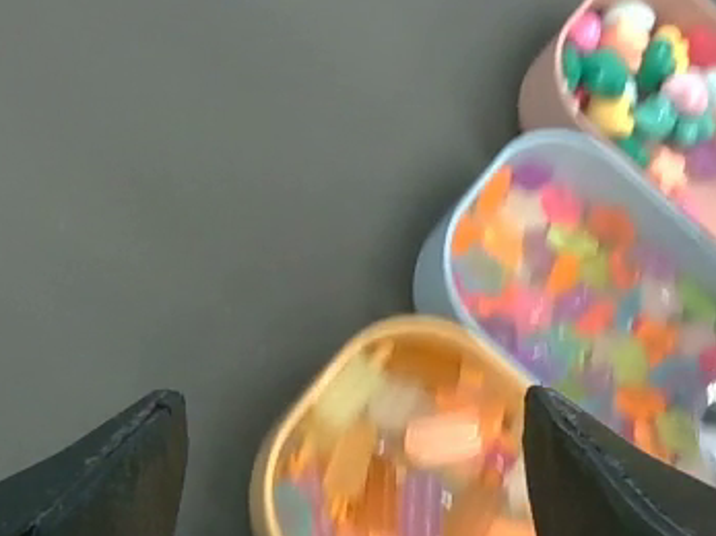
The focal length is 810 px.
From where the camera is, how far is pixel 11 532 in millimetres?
80

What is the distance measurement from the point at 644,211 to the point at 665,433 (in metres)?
0.090

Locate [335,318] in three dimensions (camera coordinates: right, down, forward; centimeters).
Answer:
(-0.9, 2.0, 31.4)

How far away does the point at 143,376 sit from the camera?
28.6cm

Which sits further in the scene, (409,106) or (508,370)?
(409,106)

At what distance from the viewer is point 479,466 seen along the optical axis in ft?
0.951

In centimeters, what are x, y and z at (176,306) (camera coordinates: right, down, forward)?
(-6.7, 1.4, 29.7)

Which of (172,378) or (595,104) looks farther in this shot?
(595,104)

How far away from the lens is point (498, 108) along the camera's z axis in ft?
1.206

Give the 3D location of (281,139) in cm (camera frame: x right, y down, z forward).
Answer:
(-3.1, -5.2, 33.1)

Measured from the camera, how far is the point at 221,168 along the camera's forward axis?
1.048ft

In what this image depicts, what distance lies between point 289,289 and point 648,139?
0.181 meters

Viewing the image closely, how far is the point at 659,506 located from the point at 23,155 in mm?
270

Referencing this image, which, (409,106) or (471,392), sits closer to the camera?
(471,392)

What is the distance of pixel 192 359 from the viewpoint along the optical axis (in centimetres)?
29.3

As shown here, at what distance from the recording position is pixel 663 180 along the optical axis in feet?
1.174

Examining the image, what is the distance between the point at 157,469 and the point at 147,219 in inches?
7.46

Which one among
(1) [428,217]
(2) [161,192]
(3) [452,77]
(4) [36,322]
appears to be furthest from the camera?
(3) [452,77]

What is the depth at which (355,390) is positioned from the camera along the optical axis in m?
0.278

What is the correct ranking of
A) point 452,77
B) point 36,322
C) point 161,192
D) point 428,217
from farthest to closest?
point 452,77, point 428,217, point 161,192, point 36,322

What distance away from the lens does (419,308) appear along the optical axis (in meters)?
0.312

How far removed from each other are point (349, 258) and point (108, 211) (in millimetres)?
94

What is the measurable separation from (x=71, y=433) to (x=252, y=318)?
0.251 feet
